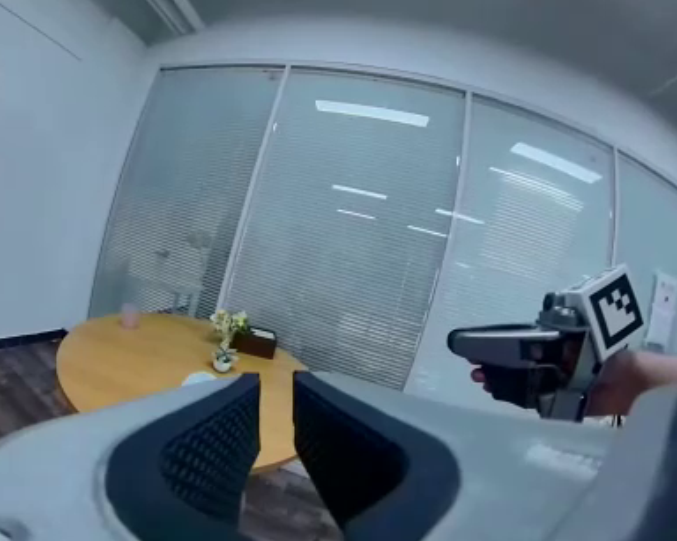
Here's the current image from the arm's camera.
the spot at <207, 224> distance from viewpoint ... 151 centimeters
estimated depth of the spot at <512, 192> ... 145 centimeters
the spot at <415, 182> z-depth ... 147 centimeters
